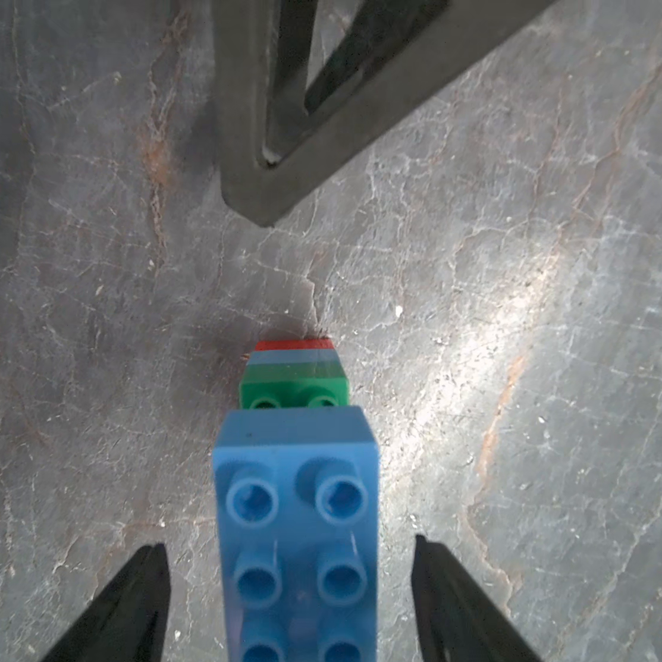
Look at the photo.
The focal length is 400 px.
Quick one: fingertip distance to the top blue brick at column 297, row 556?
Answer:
approximately 0.9 in
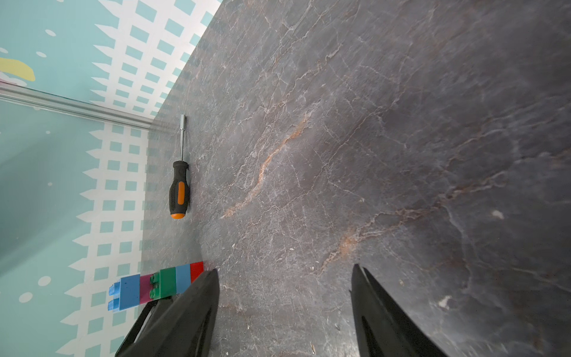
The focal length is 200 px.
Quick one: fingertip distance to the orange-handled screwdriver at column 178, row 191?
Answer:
approximately 12.3 in
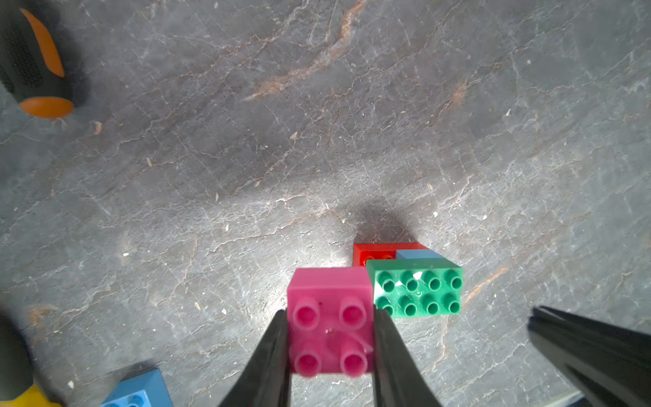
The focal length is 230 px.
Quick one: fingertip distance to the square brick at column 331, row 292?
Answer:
approximately 0.9 in
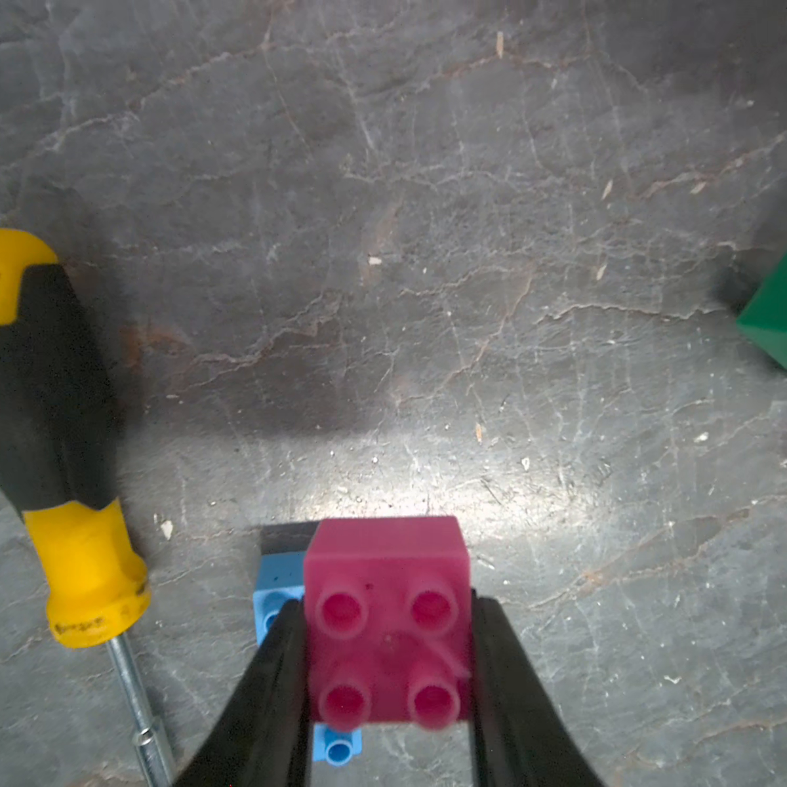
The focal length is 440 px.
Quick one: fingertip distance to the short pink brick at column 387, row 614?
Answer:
approximately 0.6 in
